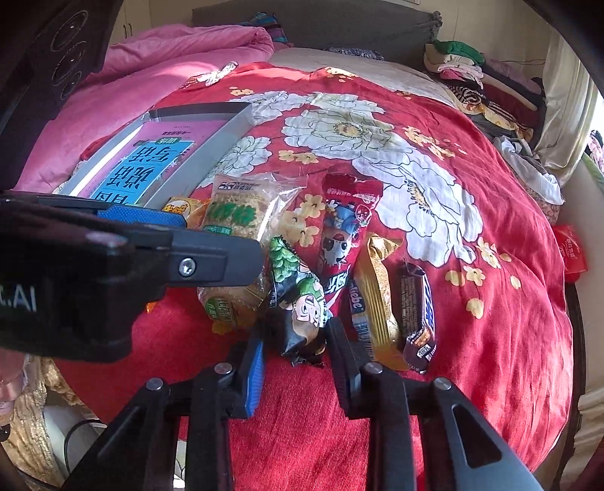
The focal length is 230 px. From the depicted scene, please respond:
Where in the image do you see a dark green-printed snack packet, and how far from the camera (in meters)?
(298,298), 0.102 meters

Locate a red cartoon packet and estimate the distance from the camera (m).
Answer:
(343,226), 0.127 m

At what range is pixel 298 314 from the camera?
0.099 metres

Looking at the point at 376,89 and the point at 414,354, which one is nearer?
the point at 414,354

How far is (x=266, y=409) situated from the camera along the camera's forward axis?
0.358 ft

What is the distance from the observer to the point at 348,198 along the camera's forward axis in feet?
0.430

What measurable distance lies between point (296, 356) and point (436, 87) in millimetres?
1173

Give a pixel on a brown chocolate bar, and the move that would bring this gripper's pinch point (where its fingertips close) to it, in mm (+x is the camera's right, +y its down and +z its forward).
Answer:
(417, 313), offset (66, -8, -11)

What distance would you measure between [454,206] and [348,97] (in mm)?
328

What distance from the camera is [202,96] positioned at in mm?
358

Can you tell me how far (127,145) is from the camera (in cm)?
27.0

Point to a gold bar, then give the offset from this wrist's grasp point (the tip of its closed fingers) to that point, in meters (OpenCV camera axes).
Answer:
(373, 298), offset (0.040, -0.018, -0.006)

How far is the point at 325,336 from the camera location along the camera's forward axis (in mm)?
104

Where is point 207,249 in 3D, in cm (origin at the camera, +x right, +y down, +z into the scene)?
(-2.7, -0.4, 6.4)

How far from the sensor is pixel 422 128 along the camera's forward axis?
0.310 meters

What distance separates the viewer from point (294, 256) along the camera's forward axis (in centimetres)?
11.5

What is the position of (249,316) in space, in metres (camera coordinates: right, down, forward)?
(-0.027, 0.029, 0.122)

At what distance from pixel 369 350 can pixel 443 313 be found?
0.218 feet

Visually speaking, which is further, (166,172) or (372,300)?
(166,172)

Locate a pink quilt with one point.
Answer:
(150,76)

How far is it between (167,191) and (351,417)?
208mm

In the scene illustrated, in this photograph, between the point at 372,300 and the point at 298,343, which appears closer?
the point at 298,343
